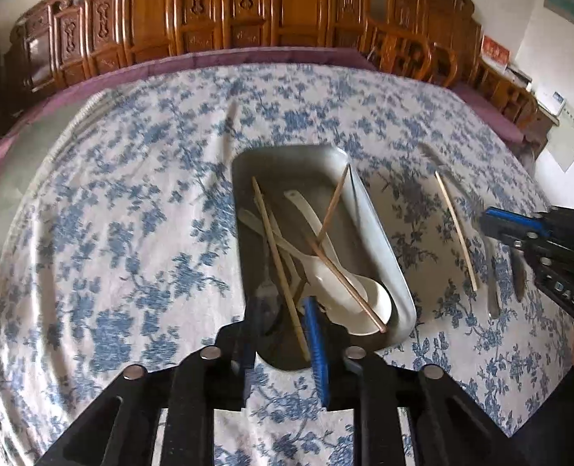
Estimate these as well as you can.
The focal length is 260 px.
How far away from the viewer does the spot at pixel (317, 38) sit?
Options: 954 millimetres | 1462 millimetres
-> 954 millimetres
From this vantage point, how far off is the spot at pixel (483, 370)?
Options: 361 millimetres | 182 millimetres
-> 182 millimetres
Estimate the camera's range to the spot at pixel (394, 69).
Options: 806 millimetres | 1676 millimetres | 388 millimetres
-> 806 millimetres
